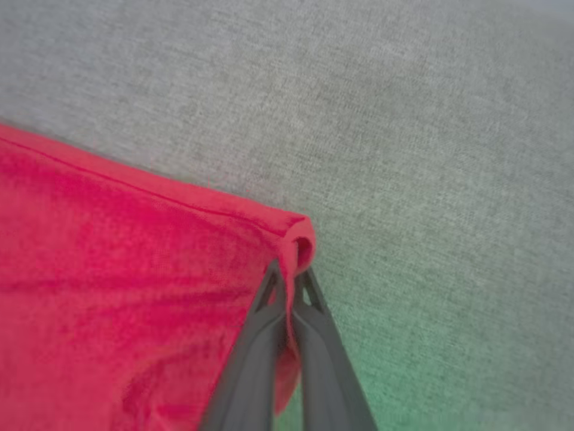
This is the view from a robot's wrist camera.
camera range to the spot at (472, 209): 5.3 inches
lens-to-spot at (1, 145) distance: 4.7 inches
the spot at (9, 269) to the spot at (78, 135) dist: 2.4 inches
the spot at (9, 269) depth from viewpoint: 4.4 inches
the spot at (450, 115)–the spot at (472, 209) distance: 1.9 inches
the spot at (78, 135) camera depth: 5.0 inches
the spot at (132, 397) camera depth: 4.1 inches
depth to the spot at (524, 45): 6.6 inches
